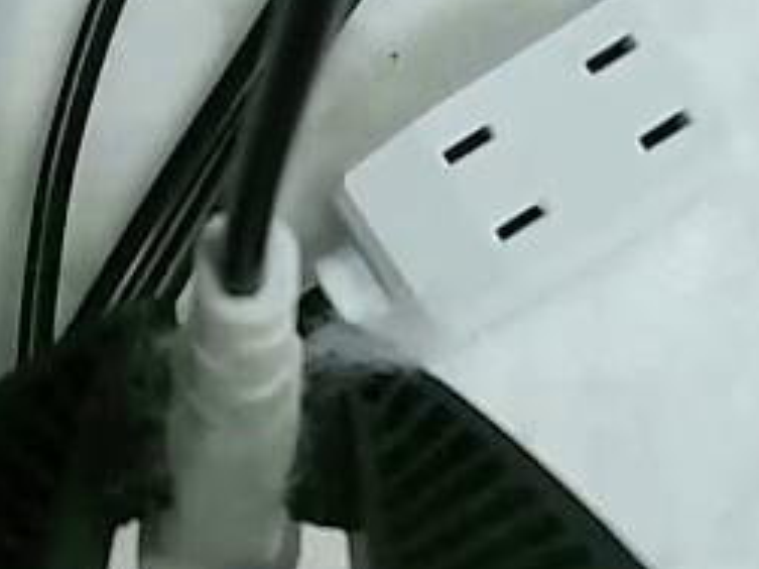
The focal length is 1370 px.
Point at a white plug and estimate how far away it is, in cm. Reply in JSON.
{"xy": [219, 519], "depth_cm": 12.6}
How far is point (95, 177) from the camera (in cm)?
19.6
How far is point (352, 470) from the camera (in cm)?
11.9
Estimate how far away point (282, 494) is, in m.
0.126
